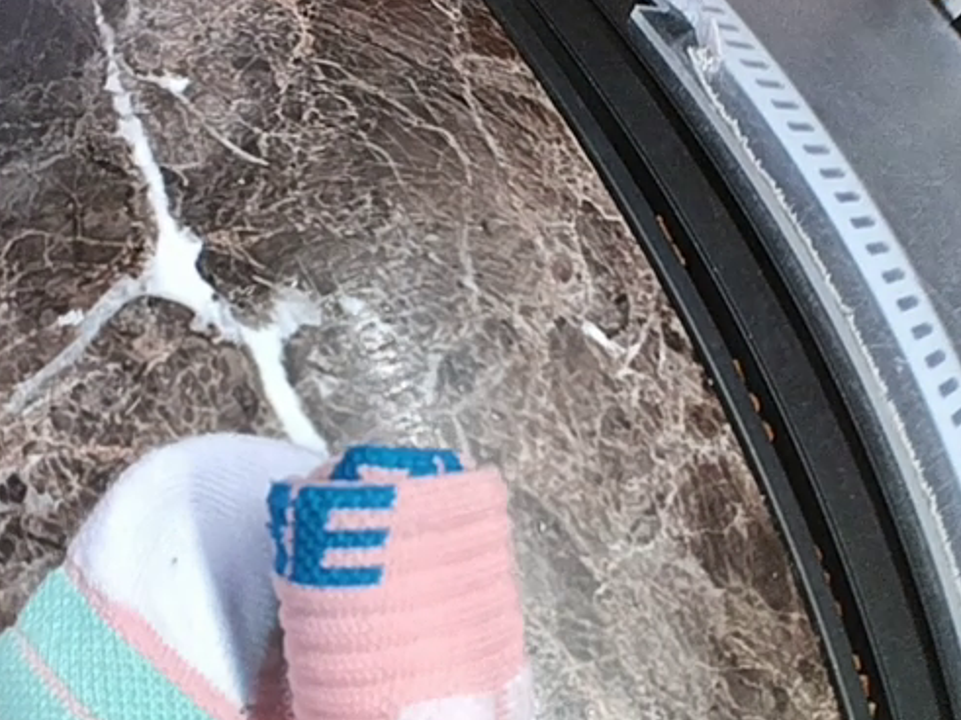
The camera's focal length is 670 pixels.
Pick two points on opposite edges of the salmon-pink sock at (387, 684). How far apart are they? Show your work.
Actual size: about 3.2 cm
Opposite edges: (292, 694), (526, 672)
Size in the image = sqrt((526 - 292)^2 + (694 - 672)^2) = 235 px
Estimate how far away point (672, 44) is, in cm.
19.6
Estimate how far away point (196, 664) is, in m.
0.094
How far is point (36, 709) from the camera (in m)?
0.083
